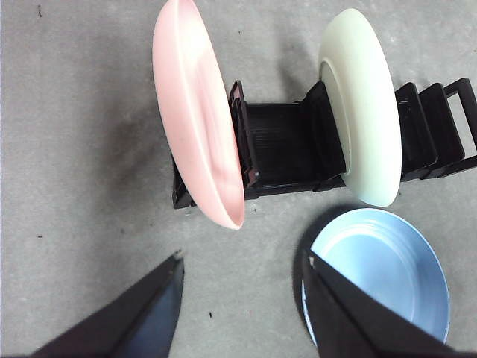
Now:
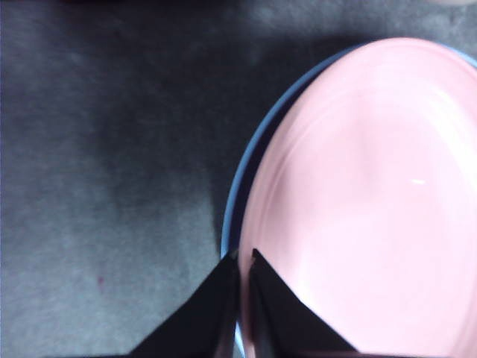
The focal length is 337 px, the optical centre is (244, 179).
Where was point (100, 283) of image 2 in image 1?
[251, 313]
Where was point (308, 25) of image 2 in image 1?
[326, 201]
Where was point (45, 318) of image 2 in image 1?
[231, 328]
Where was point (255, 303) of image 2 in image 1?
on the gripper
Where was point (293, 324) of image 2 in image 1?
on the gripper
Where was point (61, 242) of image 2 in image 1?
[237, 294]
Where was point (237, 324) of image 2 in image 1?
on the gripper
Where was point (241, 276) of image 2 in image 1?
on the gripper
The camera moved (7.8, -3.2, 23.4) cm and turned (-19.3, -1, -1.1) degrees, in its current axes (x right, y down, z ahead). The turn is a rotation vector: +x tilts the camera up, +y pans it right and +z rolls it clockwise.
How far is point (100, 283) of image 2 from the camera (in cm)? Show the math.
Same point in image 1: (251, 313)
Lens distortion: small
Without the rotation = (251, 313) rotated by (19.3, 1, 1.1) degrees = (255, 193)
Disparity in x = 255 - 100 = 155 px
Pixels from centre = 255 - 244 = 11 px
Depth = (focal length * move right - pixels from centre * move ahead) / disparity = (337 * 7.8 - 11 * 23.4) / 155 = (2628.6 - 257.4) / 155 = 2371.2 / 155 = 15.3 cm
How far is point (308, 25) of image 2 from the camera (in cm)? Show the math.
Same point in image 1: (326, 201)
Lens distortion: small
Without the rotation = (326, 201) rotated by (19.3, 1, 1.1) degrees = (336, 87)
Disparity in y = 87 - 25 = 62 px
Pixels from centre = 87 - 179 = -92 px
Depth = (focal length * move down - pixels from centre * move ahead) / disparity = (337 * (-3.2) - (-92) * 23.4) / 62 = (-1078.4 - (-2152.8)) / 62 = 1074.4 / 62 = 17.3 cm
